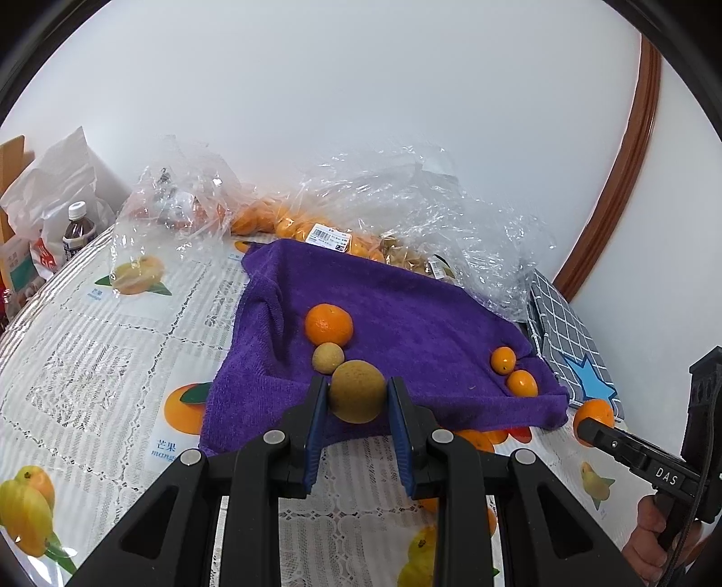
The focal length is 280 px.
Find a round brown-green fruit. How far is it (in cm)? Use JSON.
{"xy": [358, 391], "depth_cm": 11.1}
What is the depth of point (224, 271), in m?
0.276
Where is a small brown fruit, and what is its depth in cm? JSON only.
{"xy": [328, 358], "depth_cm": 20.1}
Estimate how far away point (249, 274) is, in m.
0.283
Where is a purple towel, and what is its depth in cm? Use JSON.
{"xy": [406, 316], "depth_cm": 32.8}
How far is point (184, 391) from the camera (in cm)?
15.1
